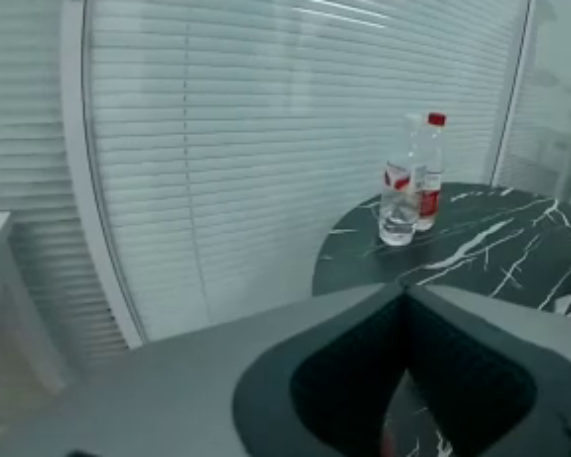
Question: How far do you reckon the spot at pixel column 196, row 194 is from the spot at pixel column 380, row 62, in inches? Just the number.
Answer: 17.7

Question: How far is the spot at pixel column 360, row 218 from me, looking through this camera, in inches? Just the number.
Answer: 22.9

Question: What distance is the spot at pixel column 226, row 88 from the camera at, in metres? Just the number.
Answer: 0.495

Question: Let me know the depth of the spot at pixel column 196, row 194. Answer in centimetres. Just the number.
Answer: 58.3

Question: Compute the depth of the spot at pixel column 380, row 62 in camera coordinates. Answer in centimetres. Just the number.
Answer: 53.6

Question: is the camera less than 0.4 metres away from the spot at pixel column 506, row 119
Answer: No.

